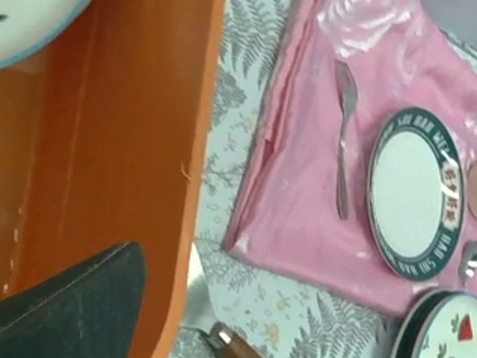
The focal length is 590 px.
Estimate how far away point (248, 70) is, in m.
0.53
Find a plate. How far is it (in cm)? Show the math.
Position in the image: (414, 169)
Edges: (415, 108), (415, 280)
Span in the image = 280 − 108 = 172 px
True span ≈ 19.8 cm
Distance = focal length × true span / span in the image = 590 × 19.8 / 172 = 67.9 cm
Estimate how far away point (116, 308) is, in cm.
13.1
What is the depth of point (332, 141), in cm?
59.8
